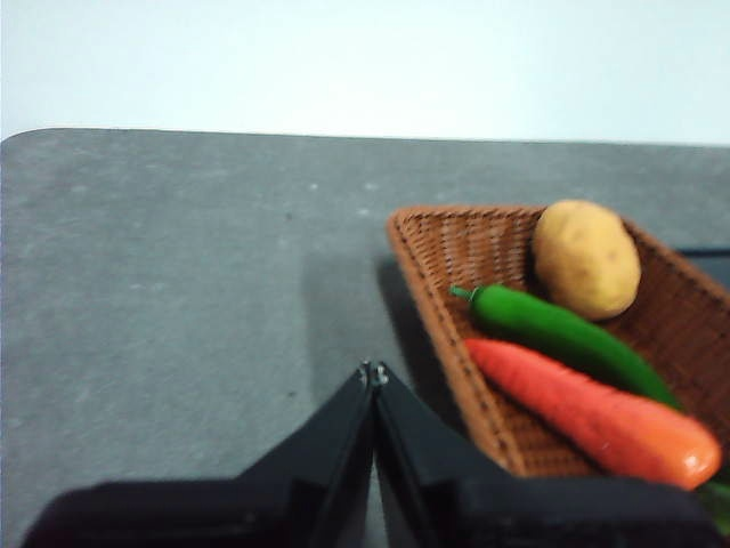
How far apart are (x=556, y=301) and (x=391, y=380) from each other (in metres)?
0.277

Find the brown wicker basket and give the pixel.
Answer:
[456,314]

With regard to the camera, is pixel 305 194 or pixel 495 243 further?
pixel 305 194

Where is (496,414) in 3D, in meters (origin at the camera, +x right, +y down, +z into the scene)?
(0.050, 0.057, 0.212)

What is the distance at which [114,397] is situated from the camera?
289mm

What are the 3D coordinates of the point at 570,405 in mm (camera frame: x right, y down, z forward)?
(98, 65, 257)

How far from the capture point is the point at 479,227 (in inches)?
15.80

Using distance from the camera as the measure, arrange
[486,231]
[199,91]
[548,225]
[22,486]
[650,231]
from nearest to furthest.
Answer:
[22,486] → [548,225] → [486,231] → [650,231] → [199,91]

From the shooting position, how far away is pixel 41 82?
0.640 meters

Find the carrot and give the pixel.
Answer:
(593, 416)

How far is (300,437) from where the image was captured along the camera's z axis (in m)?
0.092

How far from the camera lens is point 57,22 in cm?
60.8

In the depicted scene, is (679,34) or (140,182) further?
(679,34)

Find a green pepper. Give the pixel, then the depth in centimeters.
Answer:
(560,338), 31.1 centimeters

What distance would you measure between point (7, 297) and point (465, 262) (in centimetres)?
33.0

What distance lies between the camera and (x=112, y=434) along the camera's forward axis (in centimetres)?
26.8

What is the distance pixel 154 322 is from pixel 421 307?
186 mm

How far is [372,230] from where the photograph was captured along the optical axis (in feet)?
1.633

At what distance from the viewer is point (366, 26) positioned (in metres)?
0.674

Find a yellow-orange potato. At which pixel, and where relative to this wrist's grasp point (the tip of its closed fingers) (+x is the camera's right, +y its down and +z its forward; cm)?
[586, 259], offset (14.1, -3.7, 21.1)

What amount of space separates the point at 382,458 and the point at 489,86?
72.7cm
